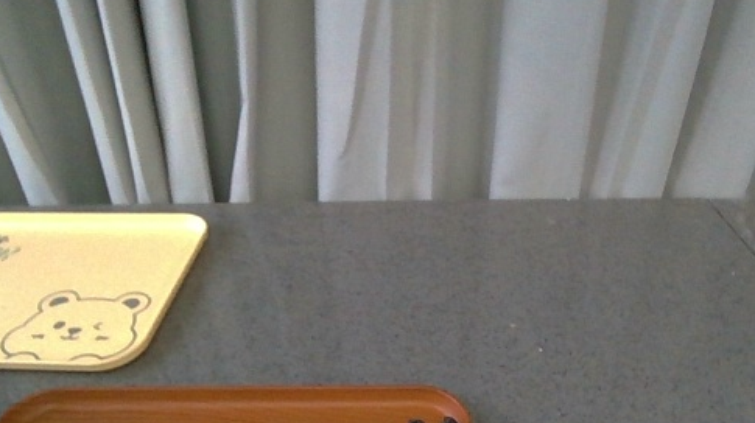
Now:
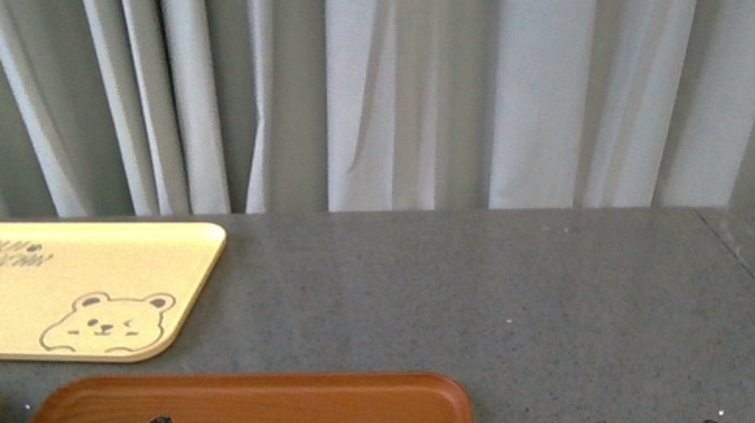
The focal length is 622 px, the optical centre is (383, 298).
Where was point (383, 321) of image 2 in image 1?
[376, 325]
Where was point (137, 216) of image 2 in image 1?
[113, 206]
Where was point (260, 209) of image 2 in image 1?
[245, 198]
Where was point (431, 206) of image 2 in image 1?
[429, 196]
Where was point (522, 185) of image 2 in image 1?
[525, 174]
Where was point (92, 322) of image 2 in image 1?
[59, 325]
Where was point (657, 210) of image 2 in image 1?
[670, 202]
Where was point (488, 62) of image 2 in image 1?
[490, 42]
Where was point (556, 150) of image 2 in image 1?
[563, 137]
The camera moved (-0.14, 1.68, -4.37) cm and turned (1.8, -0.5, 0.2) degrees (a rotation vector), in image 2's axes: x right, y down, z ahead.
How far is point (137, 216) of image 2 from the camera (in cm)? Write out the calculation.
Same point in image 1: (113, 206)
Lens distortion: small
Corrected for the turn = (113, 206) rotated by (-1.8, 0.5, -0.2) degrees = (120, 227)
Shift in x = 120 − 137 = -17 px
Pixels from centre = 120 − 383 = -263 px
Depth = (focal length × move right − pixels from centre × move ahead) / shift = (622 × (-0.14) − (-263) × (-4.37)) / (-17) = (-87.08 − 1149.31) / (-17) = -1236.39 / (-17) = 72.7 cm
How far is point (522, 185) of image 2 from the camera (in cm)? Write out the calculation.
Same point in image 1: (525, 174)
Lens distortion: small
Corrected for the turn = (525, 174) rotated by (-1.8, 0.5, -0.2) degrees = (529, 193)
Shift in y = 193 − 185 = 8 px, too small to triangulate
Depth ≈ 68.5 cm
